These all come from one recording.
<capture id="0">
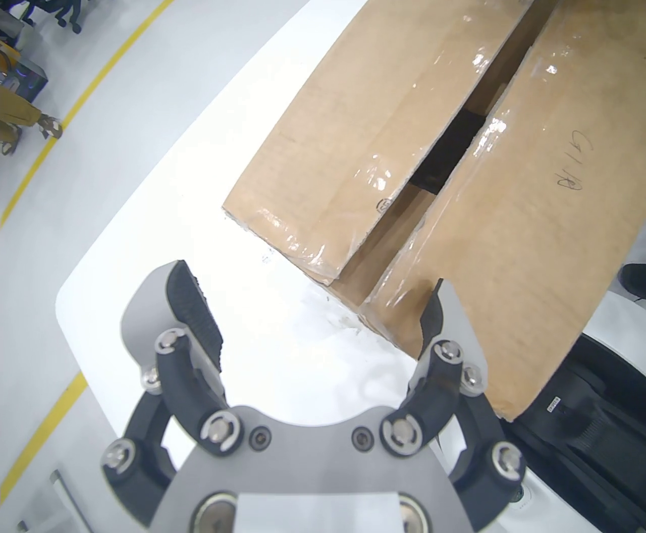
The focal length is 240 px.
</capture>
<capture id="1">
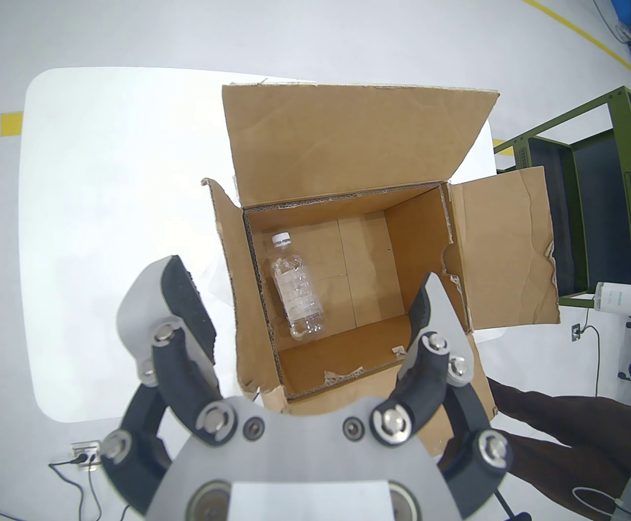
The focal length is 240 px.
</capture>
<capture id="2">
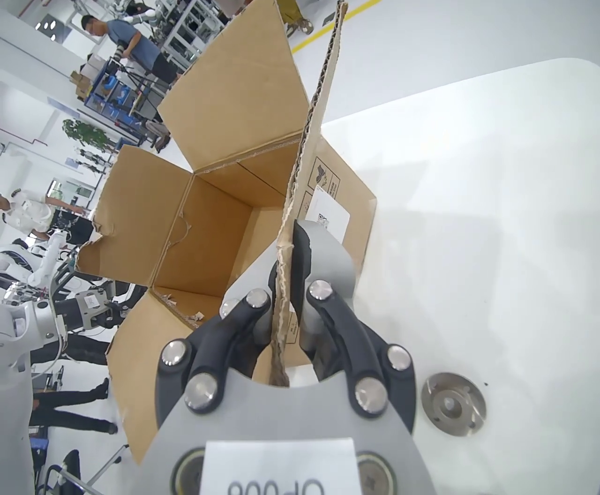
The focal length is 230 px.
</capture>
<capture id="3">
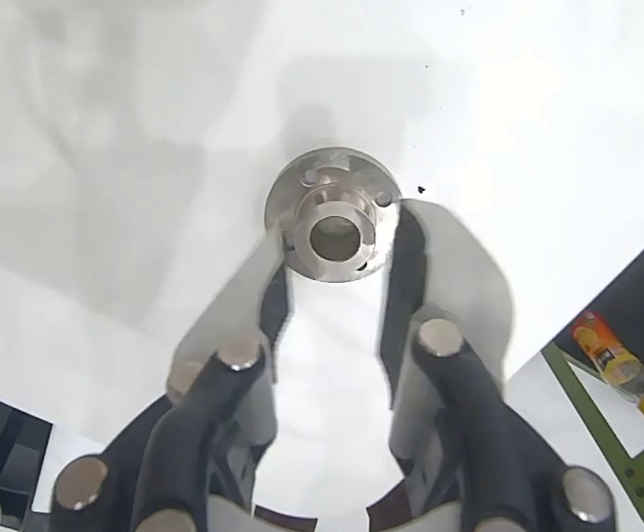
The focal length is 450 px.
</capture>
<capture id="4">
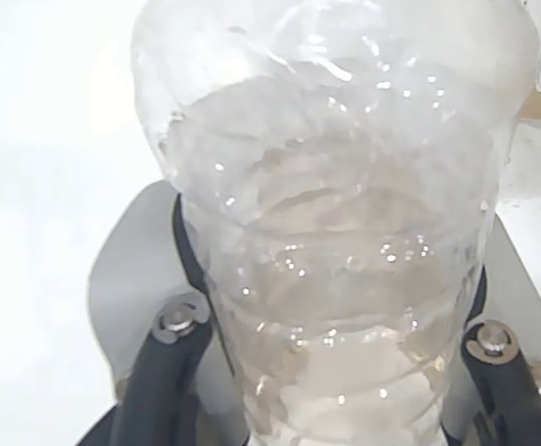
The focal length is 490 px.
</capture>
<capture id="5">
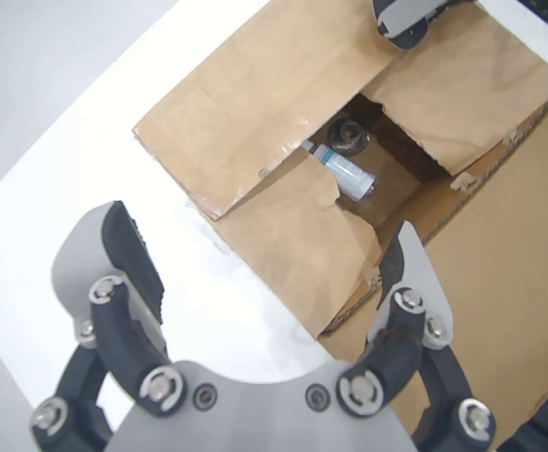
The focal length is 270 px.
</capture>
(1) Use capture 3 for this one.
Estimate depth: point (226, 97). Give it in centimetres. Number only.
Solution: 15.9
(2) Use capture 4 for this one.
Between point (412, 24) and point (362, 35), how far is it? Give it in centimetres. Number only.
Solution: 0.8
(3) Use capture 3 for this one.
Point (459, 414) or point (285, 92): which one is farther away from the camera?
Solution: point (285, 92)
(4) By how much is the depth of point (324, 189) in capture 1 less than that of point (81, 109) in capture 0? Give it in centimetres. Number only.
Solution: 115.4
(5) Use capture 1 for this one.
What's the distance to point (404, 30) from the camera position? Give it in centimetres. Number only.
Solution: 131.3
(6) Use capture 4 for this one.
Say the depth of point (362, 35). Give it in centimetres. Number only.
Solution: 7.0
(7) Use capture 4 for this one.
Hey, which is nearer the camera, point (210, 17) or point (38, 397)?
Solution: point (210, 17)
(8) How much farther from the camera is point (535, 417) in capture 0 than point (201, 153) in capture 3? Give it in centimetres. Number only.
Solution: 37.2
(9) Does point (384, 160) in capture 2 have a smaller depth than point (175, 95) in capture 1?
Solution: yes
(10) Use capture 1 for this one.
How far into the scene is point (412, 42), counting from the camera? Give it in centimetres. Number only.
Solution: 132.4
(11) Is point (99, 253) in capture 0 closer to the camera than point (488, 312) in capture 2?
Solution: no
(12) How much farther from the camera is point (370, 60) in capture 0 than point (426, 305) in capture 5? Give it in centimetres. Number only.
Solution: 8.2
